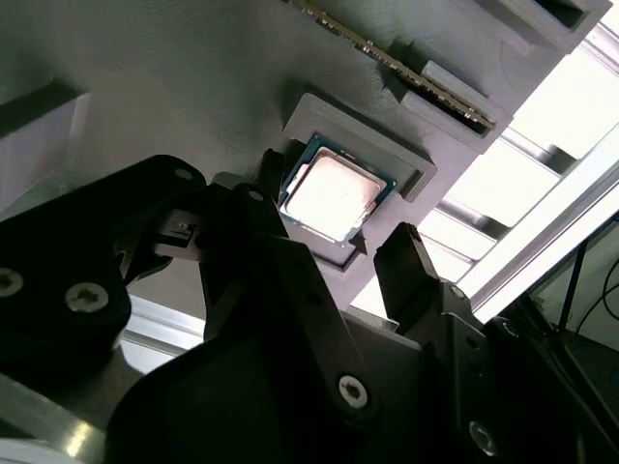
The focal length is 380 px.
**Can you tell how far the spot at (223, 151) is from the camera? (Unit: cm) Reply in plain English.**
It's roughly 15.2cm from the lens.

**How far into the scene is the spot at (378, 72), counting from the camera? (Unit: cm) Reply in plain English.**
Approximately 13.5cm.

**Estimate depth: the spot at (372, 244). (Unit: cm) Reply in plain English.**
The camera is 17.8cm from the spot at (372, 244).

**Tell me the distance from the camera to the spot at (309, 80). (Unit: cm) Reply in plain English.**
Estimated at 13.7cm.

